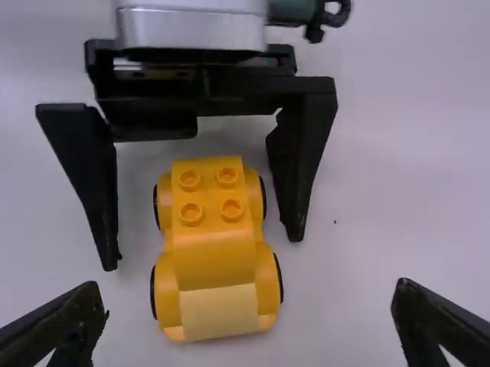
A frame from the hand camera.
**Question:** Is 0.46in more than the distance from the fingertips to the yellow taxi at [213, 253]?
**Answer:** no

